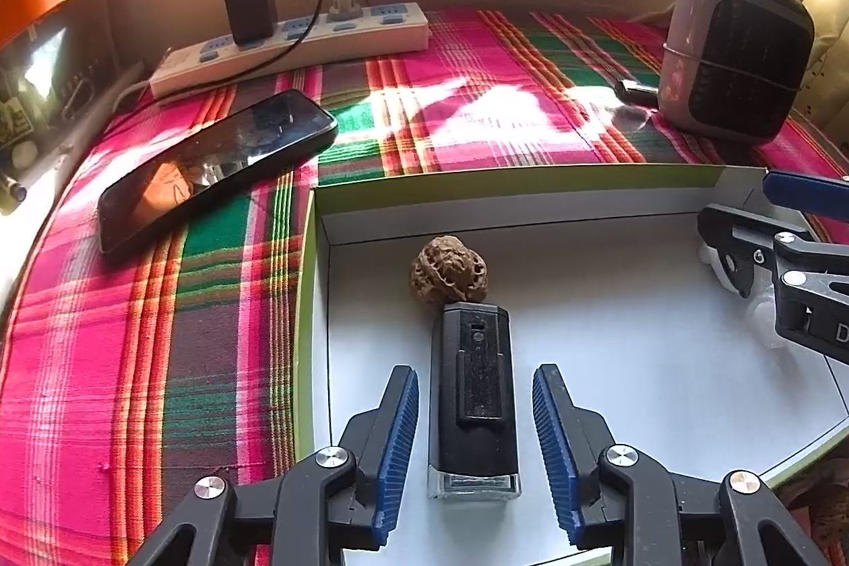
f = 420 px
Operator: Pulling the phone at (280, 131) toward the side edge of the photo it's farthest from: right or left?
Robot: Right
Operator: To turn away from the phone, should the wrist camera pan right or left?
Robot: Right
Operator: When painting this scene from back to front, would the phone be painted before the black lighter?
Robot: Yes
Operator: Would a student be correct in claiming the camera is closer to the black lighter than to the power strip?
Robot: Yes
